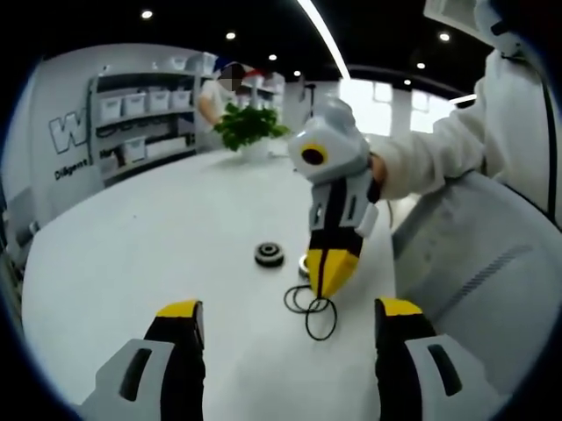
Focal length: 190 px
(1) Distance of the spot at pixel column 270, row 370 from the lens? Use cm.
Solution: 13 centimeters
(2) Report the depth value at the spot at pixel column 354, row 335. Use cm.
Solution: 16 centimeters
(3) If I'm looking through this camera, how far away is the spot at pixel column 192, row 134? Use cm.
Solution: 259 centimeters
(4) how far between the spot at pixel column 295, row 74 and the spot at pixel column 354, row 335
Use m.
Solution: 5.79 meters
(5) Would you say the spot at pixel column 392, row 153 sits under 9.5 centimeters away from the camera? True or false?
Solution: False
